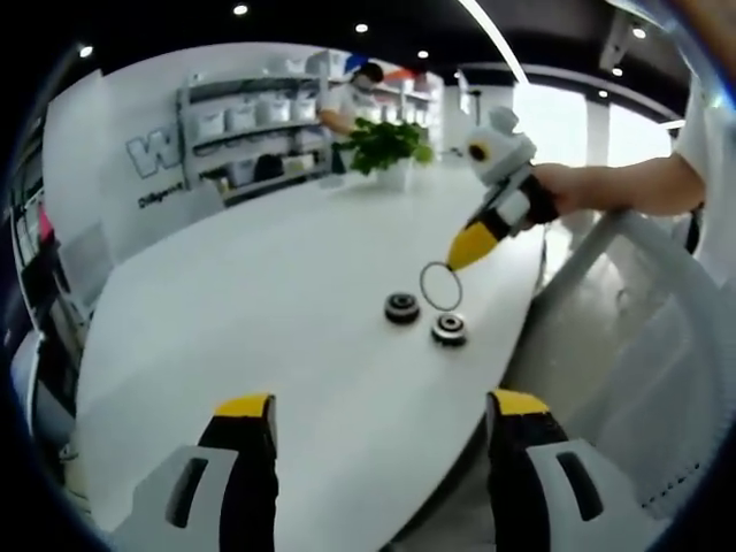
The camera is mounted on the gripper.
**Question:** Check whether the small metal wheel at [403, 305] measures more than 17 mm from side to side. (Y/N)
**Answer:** Y

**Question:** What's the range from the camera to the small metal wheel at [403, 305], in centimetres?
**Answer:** 28.6

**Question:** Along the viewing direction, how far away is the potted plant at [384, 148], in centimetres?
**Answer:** 78.9

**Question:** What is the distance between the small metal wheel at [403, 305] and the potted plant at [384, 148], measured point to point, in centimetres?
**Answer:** 71.5

